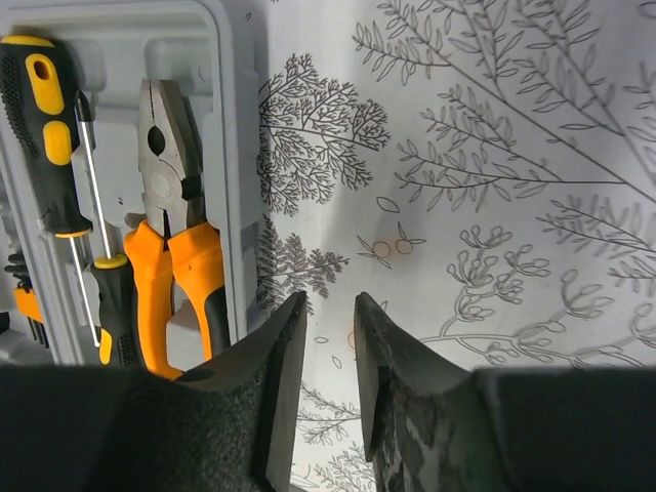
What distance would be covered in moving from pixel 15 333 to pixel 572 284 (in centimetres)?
32.2

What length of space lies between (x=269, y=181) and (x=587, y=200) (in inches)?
4.40

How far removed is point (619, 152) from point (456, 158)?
4.5 centimetres

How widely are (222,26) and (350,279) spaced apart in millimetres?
100

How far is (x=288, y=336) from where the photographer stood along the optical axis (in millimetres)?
104

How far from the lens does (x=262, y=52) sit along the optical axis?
14.5 centimetres

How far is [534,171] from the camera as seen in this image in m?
0.124

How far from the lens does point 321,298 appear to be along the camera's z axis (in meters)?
0.171

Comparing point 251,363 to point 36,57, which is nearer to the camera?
point 251,363

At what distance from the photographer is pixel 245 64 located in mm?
141

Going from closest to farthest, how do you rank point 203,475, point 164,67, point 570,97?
1. point 203,475
2. point 570,97
3. point 164,67

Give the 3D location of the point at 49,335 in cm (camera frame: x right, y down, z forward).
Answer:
(-15.7, 4.7, 22.1)

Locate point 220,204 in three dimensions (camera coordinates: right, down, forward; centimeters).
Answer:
(-4.2, -1.8, 15.4)

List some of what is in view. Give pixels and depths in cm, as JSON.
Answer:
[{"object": "black-and-yellow screwdriver", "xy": [46, 123], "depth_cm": 16.6}, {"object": "orange-handled pliers", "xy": [174, 236], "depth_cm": 16.3}]

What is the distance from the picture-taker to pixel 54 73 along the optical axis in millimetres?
165

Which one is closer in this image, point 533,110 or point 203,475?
point 203,475

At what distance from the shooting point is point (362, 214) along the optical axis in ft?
0.496

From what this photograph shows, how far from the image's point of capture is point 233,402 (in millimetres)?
50
